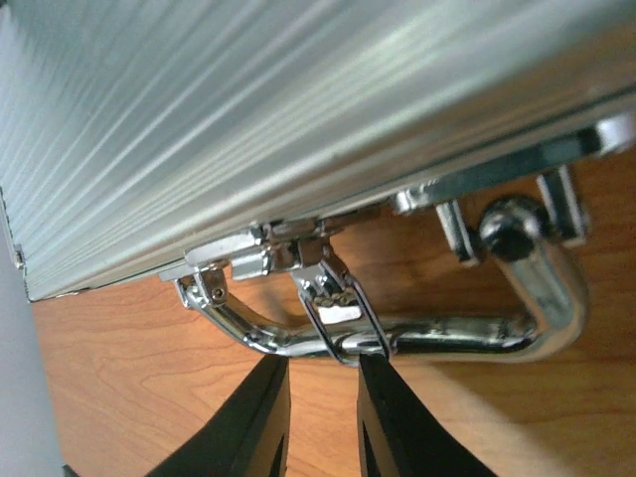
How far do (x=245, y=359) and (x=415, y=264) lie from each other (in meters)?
0.091

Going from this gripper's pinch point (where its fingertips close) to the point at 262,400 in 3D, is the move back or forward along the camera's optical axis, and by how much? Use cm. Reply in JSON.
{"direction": "back", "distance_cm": 2.9}

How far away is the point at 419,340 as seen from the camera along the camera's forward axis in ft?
0.298

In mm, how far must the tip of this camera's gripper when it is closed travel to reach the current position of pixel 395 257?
35

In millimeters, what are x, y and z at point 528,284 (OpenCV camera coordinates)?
(33, 7, 61)

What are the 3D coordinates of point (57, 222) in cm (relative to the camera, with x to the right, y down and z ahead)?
(-6.3, -0.4, 9.2)

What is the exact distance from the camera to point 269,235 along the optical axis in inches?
2.75

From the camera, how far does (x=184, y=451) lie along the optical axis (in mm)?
53

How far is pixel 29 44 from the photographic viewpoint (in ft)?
0.284

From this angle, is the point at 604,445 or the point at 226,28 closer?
the point at 226,28

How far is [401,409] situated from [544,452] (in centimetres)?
4.6

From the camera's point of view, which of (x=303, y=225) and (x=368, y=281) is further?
(x=368, y=281)

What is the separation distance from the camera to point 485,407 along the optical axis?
0.093m

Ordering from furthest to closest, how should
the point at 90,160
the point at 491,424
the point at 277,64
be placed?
1. the point at 491,424
2. the point at 90,160
3. the point at 277,64

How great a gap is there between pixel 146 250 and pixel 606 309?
0.084 meters

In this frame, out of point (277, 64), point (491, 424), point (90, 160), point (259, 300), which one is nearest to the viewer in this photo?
point (277, 64)

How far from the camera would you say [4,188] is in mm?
127

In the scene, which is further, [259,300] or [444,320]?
[259,300]

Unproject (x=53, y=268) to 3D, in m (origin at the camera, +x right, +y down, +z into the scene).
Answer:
(-0.070, 0.008, 0.102)

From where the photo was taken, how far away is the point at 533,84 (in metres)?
0.026

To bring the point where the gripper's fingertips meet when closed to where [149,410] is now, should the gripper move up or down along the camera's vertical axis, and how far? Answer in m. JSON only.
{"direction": "down", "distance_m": 0.073}

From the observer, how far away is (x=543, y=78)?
26 mm

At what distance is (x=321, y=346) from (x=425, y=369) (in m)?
0.029

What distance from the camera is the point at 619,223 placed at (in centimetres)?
7.0

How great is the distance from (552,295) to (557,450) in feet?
0.149

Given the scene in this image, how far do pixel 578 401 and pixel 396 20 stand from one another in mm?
86

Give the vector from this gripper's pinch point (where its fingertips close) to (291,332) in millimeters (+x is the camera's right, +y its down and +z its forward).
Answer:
(-10, -3, 30)
